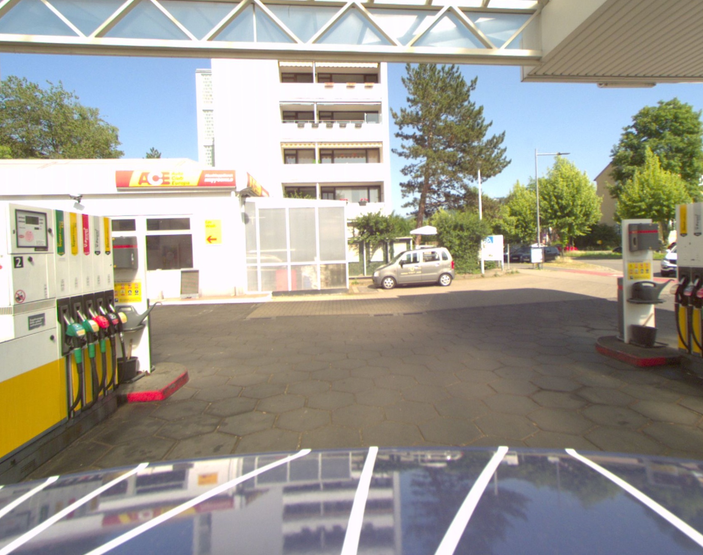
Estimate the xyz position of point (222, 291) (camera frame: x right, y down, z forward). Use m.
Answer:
(-4.34, 0.45, 13.39)

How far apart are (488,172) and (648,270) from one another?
20.8 metres

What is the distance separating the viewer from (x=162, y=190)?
12745 mm

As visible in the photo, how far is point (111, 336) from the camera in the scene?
383 cm

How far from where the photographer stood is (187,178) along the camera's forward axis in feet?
41.8

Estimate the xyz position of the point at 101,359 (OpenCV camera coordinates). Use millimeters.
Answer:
(-2281, 744, 3720)

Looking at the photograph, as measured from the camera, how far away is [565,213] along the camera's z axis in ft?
92.5

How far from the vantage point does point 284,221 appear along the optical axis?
542 inches

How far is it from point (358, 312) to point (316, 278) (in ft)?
12.1

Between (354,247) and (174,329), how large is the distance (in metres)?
10.5

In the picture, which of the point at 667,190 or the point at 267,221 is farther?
the point at 667,190

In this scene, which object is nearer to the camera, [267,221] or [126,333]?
[126,333]

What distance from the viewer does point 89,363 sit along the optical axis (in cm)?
353

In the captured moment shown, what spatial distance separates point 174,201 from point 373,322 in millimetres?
8311

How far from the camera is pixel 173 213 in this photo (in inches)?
515

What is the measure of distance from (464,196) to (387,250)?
598 inches

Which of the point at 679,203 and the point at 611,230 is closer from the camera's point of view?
the point at 679,203

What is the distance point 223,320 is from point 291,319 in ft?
5.90

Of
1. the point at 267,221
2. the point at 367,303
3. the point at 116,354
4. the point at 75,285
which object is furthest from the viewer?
the point at 267,221

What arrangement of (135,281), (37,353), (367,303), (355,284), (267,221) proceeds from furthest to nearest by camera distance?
(355,284) > (267,221) > (367,303) > (135,281) > (37,353)

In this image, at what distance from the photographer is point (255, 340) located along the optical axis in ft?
25.7

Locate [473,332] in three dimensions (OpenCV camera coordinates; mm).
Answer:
(2459, 1097, 7608)

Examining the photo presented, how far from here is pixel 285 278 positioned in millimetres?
14021
